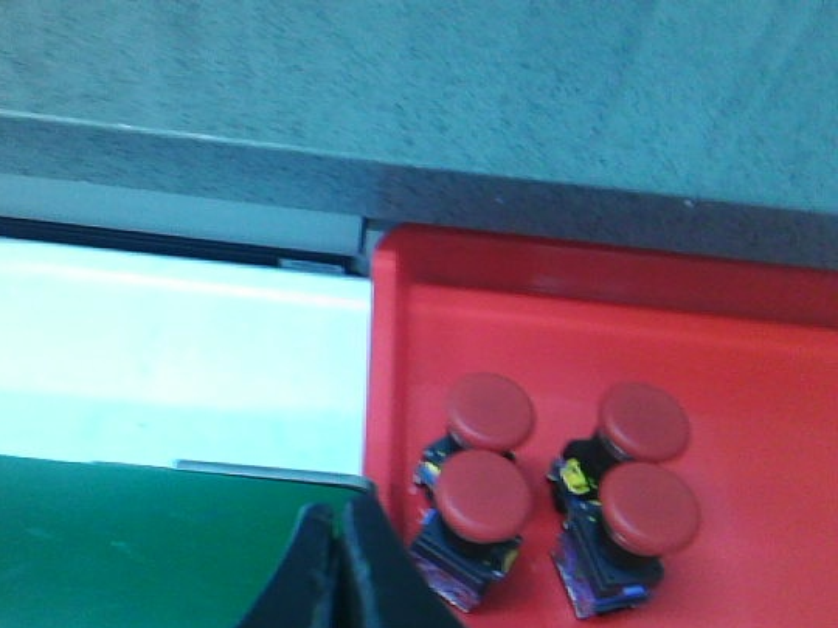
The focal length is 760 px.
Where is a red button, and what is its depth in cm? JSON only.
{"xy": [484, 500], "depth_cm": 28.9}
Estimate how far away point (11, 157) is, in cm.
39.8
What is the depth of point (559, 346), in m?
0.436
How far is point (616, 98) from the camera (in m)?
0.430
